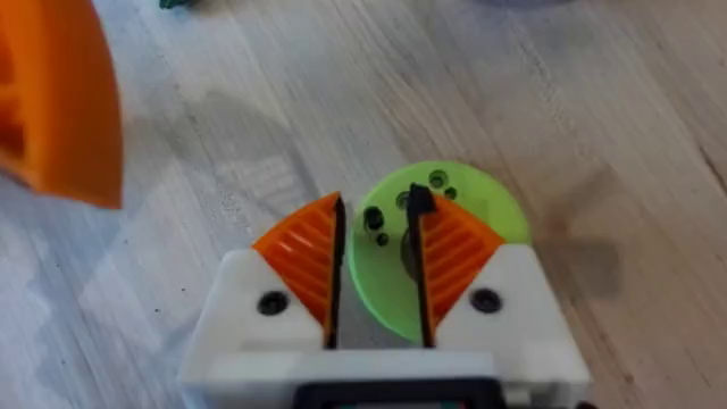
Looking at this photo, what's the depth of the point at column 200, row 283 in cm? Roughly is fine. Answer: 23 cm.
Along the viewing direction, how far away is the point at column 348, row 328 in cm? Roughly is fine. Answer: 21 cm.
What depth does the camera see the point at column 700, row 188 at in cm? Roughly is fine. Answer: 23 cm.
The point at column 316, row 120 is how far from the camera in cm? Roughly is fine. Answer: 24 cm.
distance the point at column 191, row 50 and the point at column 348, row 328
Answer in cm. Roughly is fine. Answer: 19 cm.
Is distance camera to the point at column 515, row 161 smaller than 50 cm? (yes/no) Answer: Yes.
Where along the depth axis is the point at column 525, row 110, counting from the camera in cm? Roughly is fine. Answer: 24 cm.
i need the depth for the point at column 191, row 50
Answer in cm. Roughly is fine. Answer: 25 cm.
